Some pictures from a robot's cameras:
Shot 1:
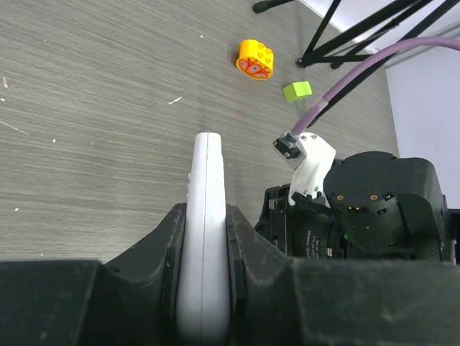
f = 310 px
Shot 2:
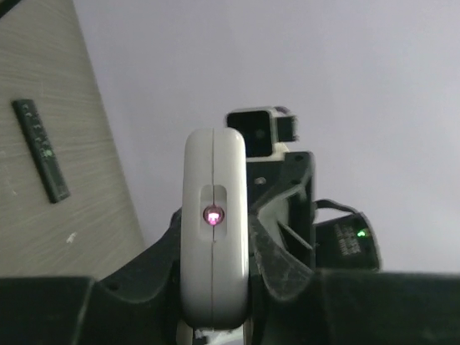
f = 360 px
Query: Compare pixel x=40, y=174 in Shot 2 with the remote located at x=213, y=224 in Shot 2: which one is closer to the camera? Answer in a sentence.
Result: Of pixel x=40, y=174 in Shot 2 and the remote located at x=213, y=224 in Shot 2, the lower depth value goes to the remote located at x=213, y=224 in Shot 2.
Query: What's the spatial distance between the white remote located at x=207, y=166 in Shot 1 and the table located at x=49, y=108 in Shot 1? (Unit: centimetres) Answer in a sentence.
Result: Between the white remote located at x=207, y=166 in Shot 1 and the table located at x=49, y=108 in Shot 1, the distance is 22.7 centimeters.
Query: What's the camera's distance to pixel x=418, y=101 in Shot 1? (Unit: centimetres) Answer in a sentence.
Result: Pixel x=418, y=101 in Shot 1 sits 85.3 centimeters from the camera.
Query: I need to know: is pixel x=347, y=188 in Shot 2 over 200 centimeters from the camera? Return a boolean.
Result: False
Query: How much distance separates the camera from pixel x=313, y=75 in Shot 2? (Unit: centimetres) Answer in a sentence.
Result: In camera coordinates, pixel x=313, y=75 in Shot 2 has a depth of 80.7 centimeters.
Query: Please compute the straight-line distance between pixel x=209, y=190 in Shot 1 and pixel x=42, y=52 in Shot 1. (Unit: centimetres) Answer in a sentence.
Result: Between pixel x=209, y=190 in Shot 1 and pixel x=42, y=52 in Shot 1, the distance is 27.9 centimeters.
